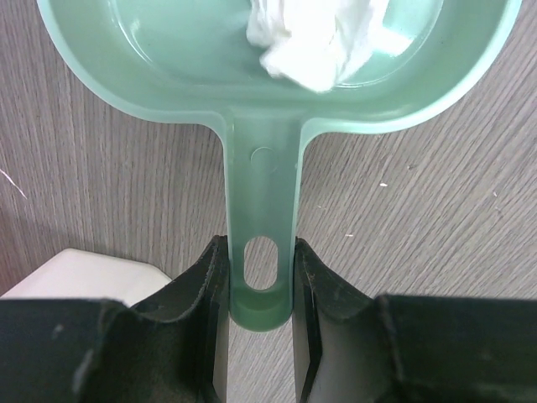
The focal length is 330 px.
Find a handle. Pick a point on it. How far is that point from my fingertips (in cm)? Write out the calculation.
Where the fingertips would meet: pixel (261, 243), depth: about 14.9 cm
Handle: pixel (262, 144), depth: about 10.5 cm
Forward = object depth - fingertip depth = 10.5 - 14.9 = -4.4 cm
Right of the fingertips: about 0.1 cm
Down from the fingertips: about -3.7 cm
Straight-line distance = sqrt(forward^2 + right^2 + down^2) = sqrt((-4.4)^2 + 0.1^2 + (-3.7)^2) = 5.7 cm
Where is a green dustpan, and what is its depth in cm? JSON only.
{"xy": [164, 60], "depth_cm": 12.7}
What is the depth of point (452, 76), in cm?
9.8
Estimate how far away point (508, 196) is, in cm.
14.9
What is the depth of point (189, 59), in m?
0.126
